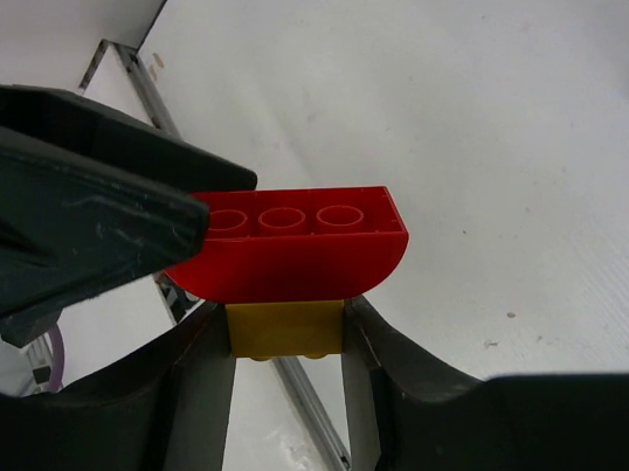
**Do you see a rounded red brick anywhere?**
yes

**Distance between the spot at (x=301, y=404) and the yellow brick at (x=287, y=331) please
[millimeters] A rough figure will do. Number only.**
368

**From where this photo was taken, how far away is the spot at (x=581, y=361), in millimeters? A rough figure will do. Number only.**
318

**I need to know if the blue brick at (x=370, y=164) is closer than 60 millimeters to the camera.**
blue brick not found

